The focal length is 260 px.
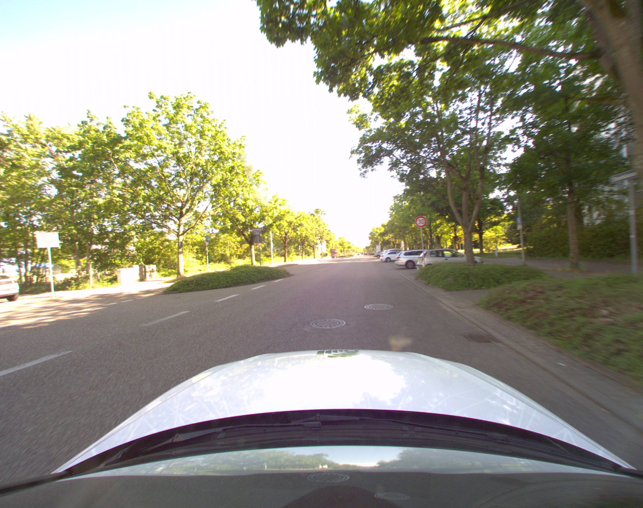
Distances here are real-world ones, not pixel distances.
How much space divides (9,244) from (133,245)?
20.2 feet

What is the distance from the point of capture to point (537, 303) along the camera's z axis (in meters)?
4.32

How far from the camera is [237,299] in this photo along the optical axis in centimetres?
967

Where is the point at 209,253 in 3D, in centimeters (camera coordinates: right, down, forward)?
(-1239, -2, 2946)

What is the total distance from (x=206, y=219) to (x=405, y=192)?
1709 centimetres

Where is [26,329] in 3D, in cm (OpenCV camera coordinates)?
(-751, 189, 704)

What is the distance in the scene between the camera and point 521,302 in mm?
4836

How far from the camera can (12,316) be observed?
9.29 m

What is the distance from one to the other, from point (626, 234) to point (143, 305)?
72.1ft

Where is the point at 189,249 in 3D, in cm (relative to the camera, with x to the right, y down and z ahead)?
(-1270, -47, 2574)

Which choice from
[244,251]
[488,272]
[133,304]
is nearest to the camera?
[488,272]

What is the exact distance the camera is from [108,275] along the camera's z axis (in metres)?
17.3

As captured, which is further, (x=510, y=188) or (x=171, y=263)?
(x=171, y=263)

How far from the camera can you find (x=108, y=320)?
7305mm

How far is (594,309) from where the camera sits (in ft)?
11.7

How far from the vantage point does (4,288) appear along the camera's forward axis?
13.1 metres

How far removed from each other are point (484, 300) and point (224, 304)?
7529 millimetres

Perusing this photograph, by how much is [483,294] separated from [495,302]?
52cm

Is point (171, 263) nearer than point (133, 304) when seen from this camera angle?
No

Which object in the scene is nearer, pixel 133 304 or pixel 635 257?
pixel 133 304

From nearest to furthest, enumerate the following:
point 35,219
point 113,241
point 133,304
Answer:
1. point 133,304
2. point 113,241
3. point 35,219

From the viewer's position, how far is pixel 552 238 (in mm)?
16762

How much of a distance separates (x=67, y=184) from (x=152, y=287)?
25.1 feet
